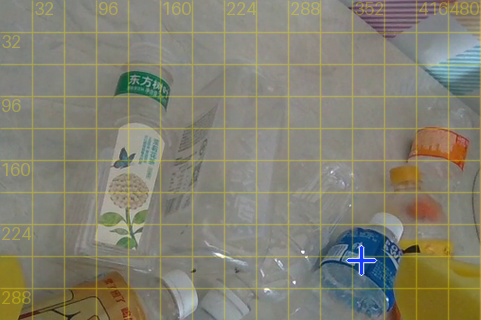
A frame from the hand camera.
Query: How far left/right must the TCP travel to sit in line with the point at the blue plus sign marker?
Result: 128 mm to the right
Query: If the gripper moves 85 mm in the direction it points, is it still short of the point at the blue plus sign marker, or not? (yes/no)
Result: Yes
